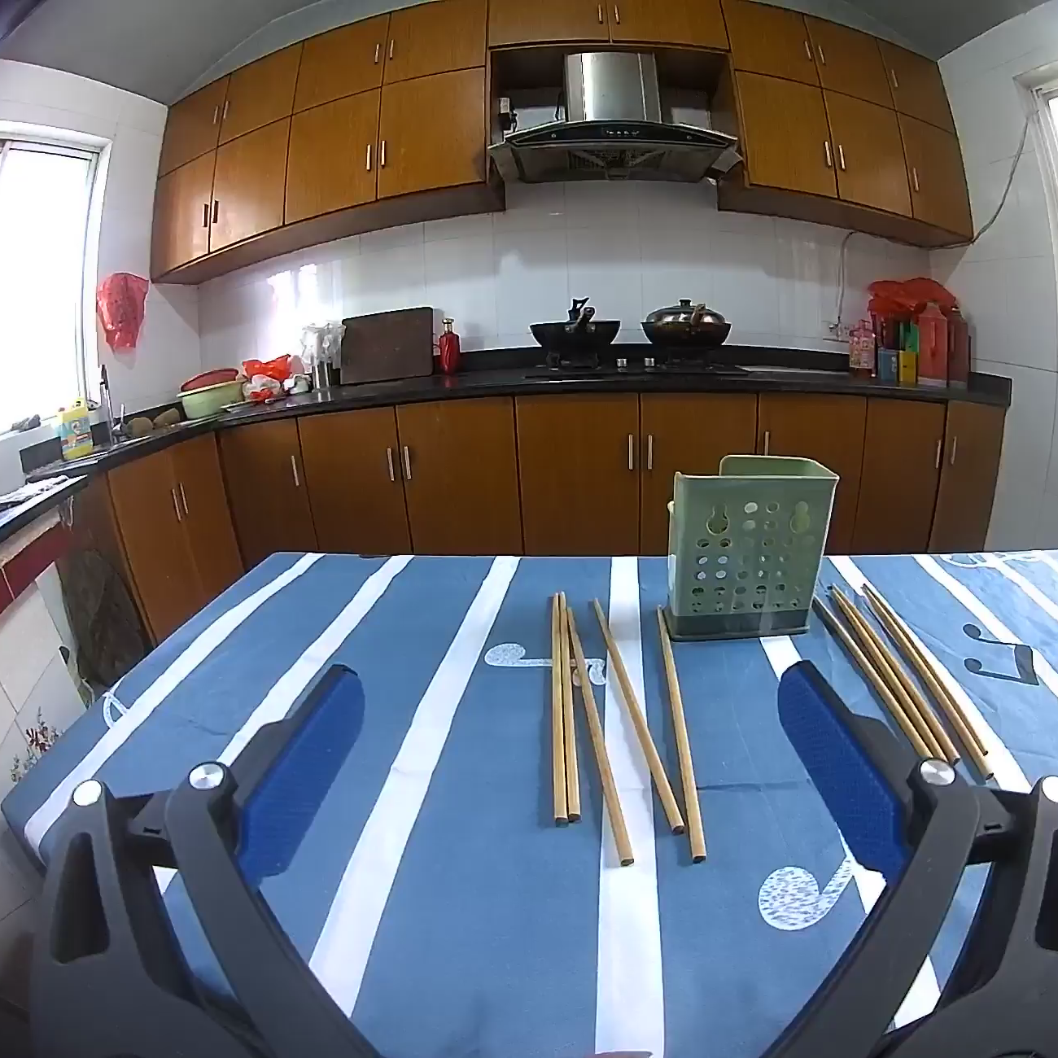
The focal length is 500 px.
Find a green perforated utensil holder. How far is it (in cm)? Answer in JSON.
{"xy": [749, 531], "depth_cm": 37.4}
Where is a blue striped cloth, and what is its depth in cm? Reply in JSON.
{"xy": [433, 887], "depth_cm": 19.8}
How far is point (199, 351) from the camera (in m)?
1.925
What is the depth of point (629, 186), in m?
1.715
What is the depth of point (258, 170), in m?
1.314
